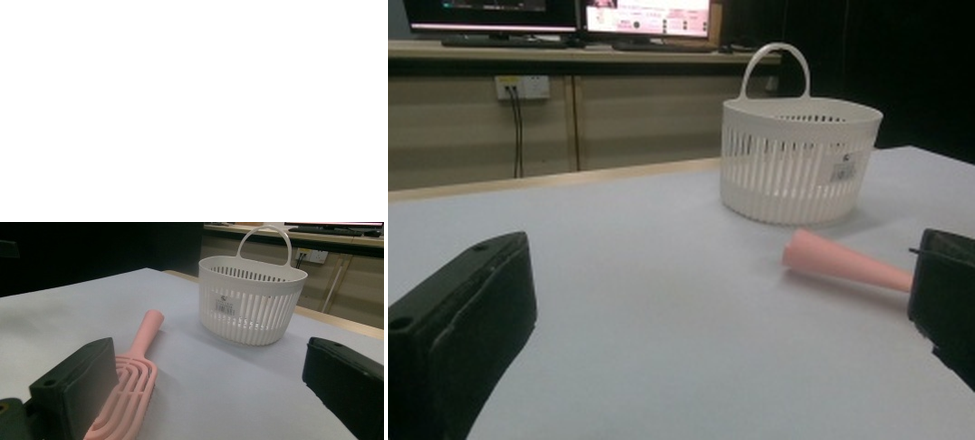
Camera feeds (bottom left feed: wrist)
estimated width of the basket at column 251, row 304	16 centimeters.
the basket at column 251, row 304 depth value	25 centimeters.
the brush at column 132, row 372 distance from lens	20 centimeters.
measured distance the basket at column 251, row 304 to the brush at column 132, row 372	17 centimeters.
